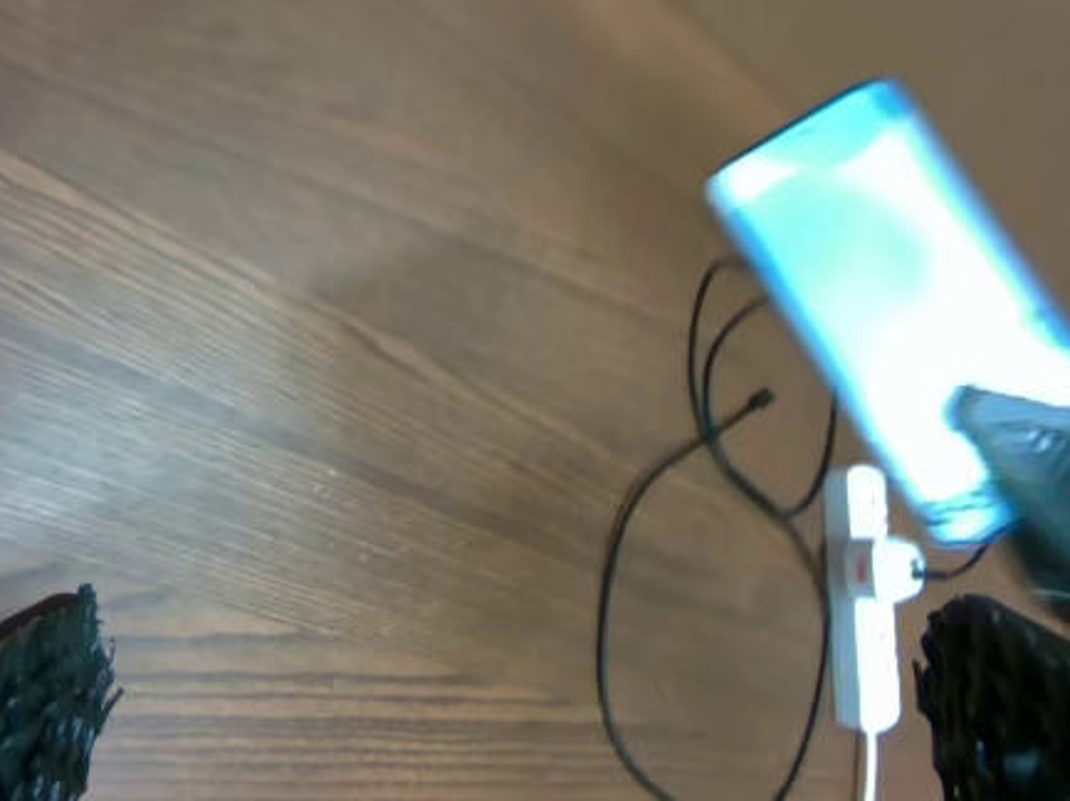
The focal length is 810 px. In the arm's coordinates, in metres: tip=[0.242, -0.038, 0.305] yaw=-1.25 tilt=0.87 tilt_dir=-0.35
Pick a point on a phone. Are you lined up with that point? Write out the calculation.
Phone: pixel (922, 315)
Spot straight below the gripper: (56, 541)
Gap right in the image ~ 0.226 m
Gap up in the image ~ 0.084 m
Image right, in the arm's axes = (cos(yaw), sin(yaw)) = (cos(-1.25), sin(-1.25)) = (0.315, -0.949)
Image up, in the arm's axes = (-sin(yaw), cos(yaw)) = (0.949, 0.315)
Move = gap right * image right + gap up * image up = 0.226 * (0.315, -0.949) + 0.084 * (0.949, 0.315) = (0.151, -0.188) m
Target = tip + move = (0.242, -0.038) + (0.151, -0.188) = (0.393, -0.226) m
Distance to move = sqrt(0.151**2 + (-0.188)**2) = 0.241 m
Lined up (within 0.02 m)? 0.241 >= 0.02, so no
